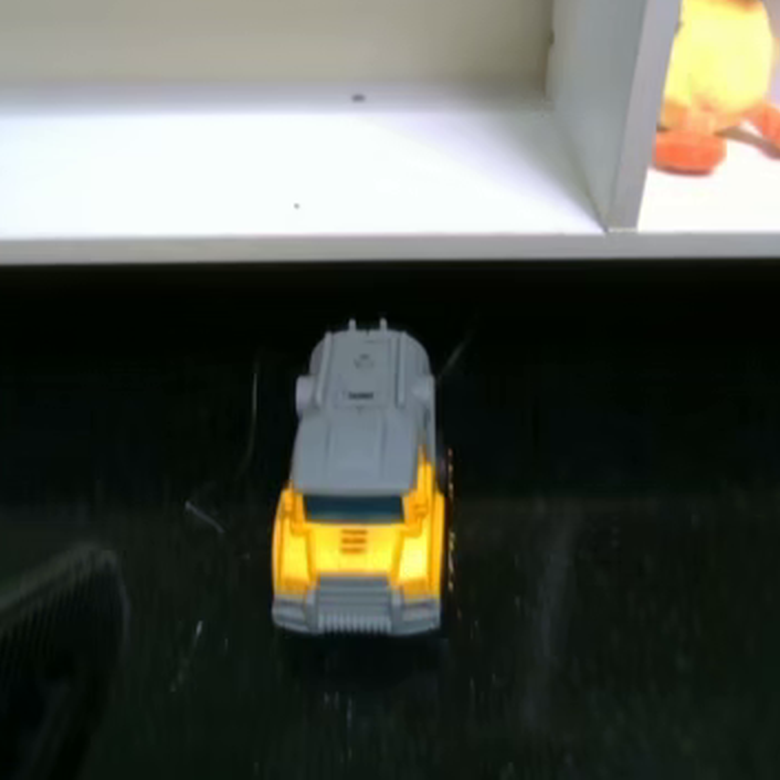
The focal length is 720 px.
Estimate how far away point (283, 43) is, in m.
0.43
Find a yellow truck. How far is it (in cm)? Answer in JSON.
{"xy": [363, 504], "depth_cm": 22.8}
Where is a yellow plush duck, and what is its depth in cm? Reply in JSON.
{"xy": [725, 43], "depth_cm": 32.6}
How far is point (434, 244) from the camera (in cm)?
30.0
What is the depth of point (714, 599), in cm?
26.6
